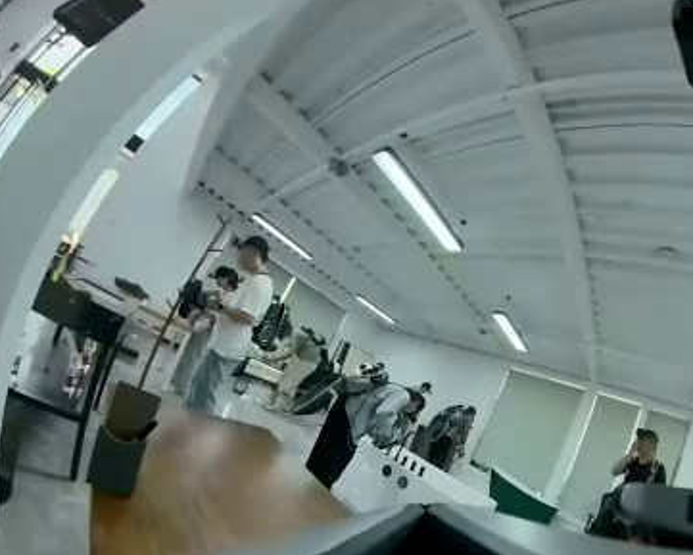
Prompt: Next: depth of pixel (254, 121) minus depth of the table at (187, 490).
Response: ~2.64 m

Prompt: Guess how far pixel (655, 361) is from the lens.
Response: ~2.19 m

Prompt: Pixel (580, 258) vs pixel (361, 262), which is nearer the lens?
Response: pixel (580, 258)

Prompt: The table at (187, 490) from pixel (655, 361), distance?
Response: ~4.43 m

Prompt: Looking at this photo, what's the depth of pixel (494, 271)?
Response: ~3.06 m

